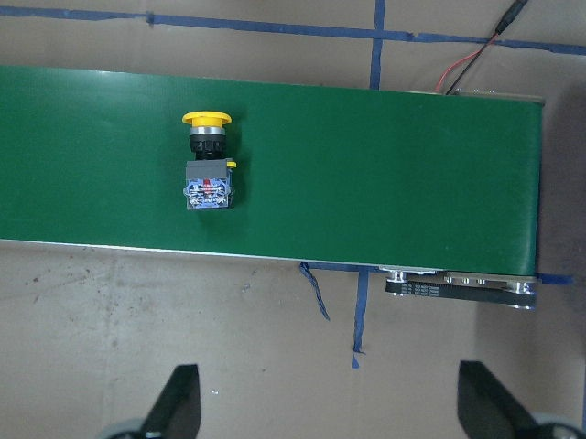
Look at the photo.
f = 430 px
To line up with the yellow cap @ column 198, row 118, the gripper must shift left.
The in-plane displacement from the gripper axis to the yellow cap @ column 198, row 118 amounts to 9.0 cm to the left and 11.8 cm up.
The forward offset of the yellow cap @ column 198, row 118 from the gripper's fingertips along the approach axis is 19.4 cm.
